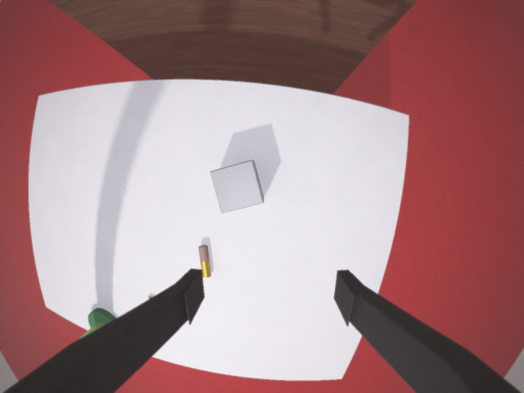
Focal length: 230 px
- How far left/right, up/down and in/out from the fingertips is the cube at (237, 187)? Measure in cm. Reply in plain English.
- The fingertips need to go 3.9 cm to the left, 4.7 cm up and 15.3 cm forward.
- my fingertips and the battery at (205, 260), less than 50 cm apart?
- Yep
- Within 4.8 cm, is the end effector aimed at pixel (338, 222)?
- Nope
